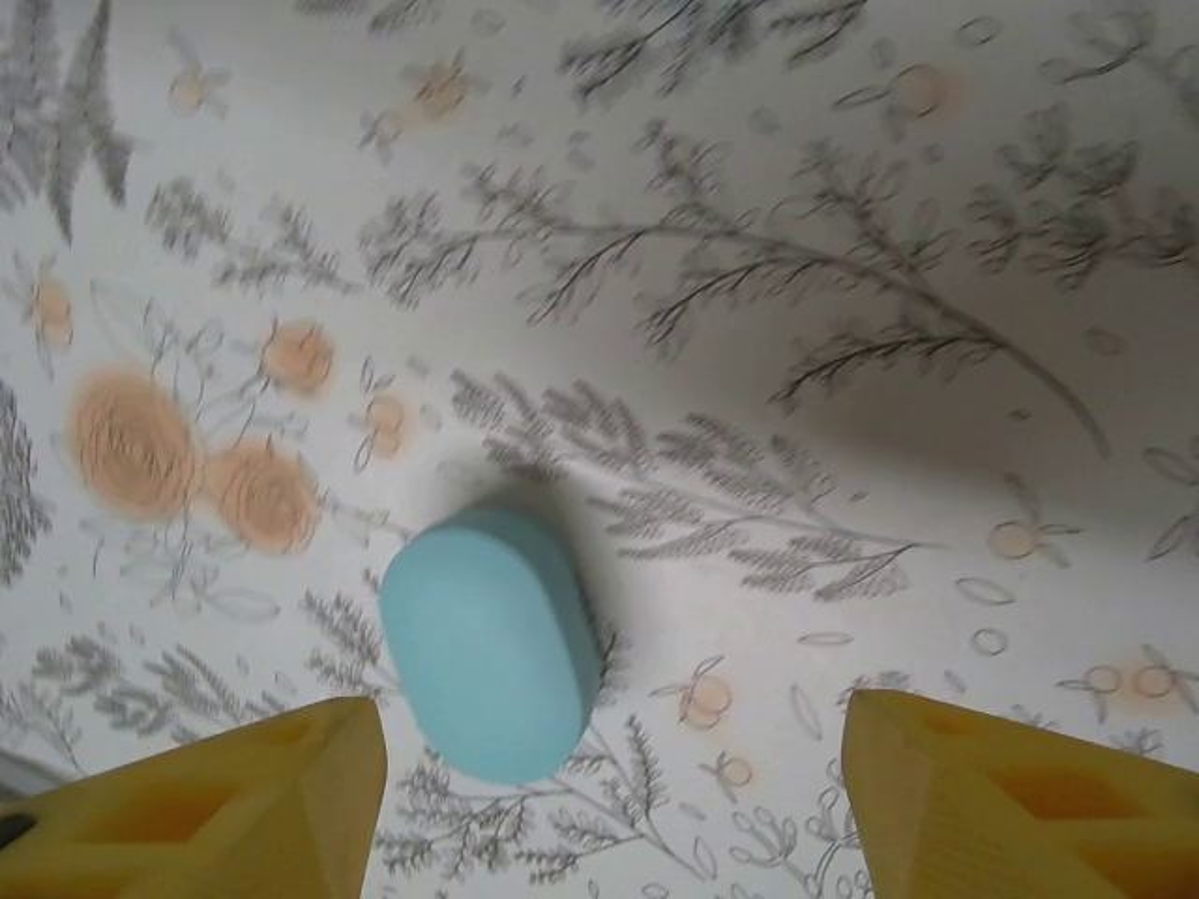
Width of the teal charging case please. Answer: Approximately 4.2 centimeters.
